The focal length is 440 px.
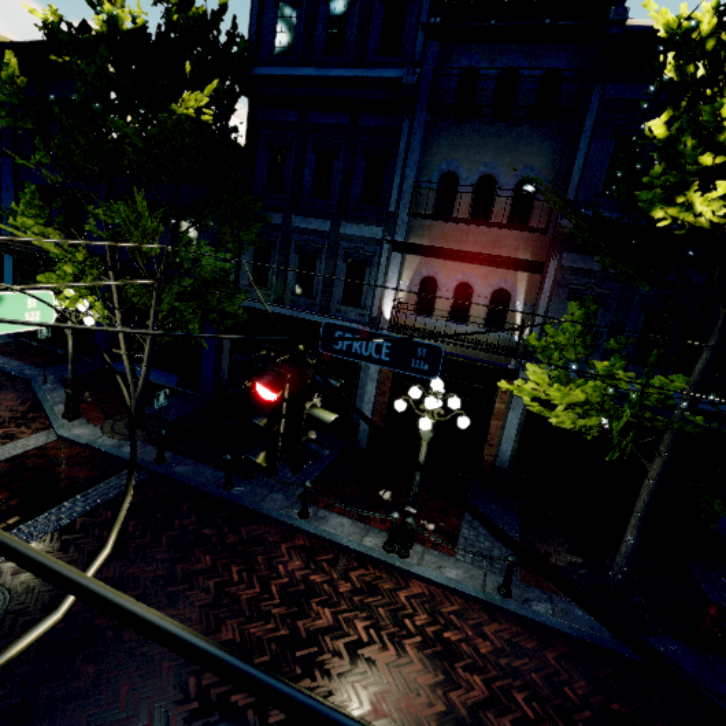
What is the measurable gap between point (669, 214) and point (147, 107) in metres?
10.7

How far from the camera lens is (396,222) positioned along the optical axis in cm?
1216

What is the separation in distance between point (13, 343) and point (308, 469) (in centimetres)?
1457

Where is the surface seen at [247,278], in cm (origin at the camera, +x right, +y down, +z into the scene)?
(-382, -280, 1416)

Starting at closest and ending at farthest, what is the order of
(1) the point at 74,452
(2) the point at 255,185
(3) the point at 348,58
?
1. (1) the point at 74,452
2. (3) the point at 348,58
3. (2) the point at 255,185

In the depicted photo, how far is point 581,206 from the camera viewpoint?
35.1 ft

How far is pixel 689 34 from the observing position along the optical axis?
21.0 ft

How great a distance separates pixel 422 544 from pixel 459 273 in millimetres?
6945

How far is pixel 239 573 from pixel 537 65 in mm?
13018

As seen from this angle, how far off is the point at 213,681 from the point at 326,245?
10.6 metres

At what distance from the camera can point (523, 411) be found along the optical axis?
11.9 m

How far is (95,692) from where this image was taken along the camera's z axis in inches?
227

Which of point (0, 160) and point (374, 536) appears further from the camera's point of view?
point (0, 160)

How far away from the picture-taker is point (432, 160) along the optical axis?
1169 cm

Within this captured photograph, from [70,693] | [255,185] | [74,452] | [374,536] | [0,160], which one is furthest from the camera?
[0,160]

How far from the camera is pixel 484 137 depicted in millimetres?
11184

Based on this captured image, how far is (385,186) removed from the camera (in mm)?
12441

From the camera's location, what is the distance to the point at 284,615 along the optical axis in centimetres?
743

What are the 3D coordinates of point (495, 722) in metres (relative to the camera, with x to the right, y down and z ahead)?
(1.83, 5.00, 6.41)

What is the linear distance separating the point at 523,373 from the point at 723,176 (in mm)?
5573

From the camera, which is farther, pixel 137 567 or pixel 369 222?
pixel 369 222

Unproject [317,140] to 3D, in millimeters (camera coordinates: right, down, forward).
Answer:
(-1367, -6613, 12683)

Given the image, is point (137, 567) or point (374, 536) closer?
point (137, 567)
